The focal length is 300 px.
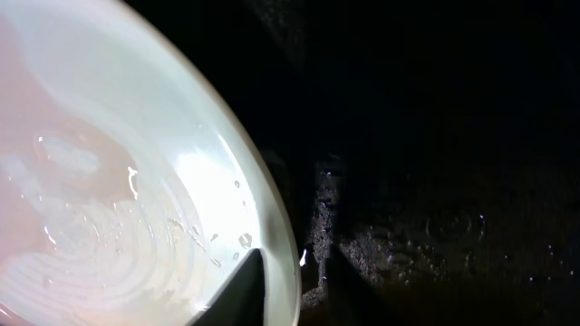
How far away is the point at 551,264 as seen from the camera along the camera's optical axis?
97 millimetres

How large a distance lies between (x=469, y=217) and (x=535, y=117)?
1.37 inches

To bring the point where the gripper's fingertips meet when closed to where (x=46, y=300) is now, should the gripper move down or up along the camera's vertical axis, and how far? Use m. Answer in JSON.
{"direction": "down", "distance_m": 0.029}

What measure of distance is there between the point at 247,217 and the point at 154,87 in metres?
0.051

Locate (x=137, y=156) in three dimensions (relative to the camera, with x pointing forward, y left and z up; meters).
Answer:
(0.099, 0.051, 0.002)

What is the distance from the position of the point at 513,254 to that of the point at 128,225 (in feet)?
0.449

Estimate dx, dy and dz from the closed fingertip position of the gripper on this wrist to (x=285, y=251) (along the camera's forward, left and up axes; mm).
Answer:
(9, 0, 3)

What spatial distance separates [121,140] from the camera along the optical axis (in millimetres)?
98

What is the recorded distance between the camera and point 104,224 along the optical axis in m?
0.112

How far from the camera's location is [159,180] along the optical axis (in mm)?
101

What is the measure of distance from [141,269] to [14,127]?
69 millimetres

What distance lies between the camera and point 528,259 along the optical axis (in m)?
0.098

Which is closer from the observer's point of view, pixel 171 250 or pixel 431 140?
pixel 431 140

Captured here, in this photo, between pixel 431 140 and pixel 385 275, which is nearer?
pixel 431 140

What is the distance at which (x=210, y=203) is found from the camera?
10.1 centimetres

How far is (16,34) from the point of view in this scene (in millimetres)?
90

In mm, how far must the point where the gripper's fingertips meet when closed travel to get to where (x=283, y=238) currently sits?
11

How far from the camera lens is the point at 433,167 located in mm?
89

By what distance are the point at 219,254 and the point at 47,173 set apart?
0.071 m

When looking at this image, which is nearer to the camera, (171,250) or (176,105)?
(176,105)

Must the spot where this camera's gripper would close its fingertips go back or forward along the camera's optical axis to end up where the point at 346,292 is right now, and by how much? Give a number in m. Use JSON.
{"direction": "back", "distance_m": 0.029}

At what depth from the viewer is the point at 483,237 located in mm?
96

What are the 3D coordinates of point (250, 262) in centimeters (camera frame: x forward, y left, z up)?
(8.1, 1.0, -2.8)

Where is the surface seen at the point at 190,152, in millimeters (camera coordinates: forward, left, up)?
(95, 31, 3)

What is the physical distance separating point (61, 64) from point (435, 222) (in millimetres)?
130
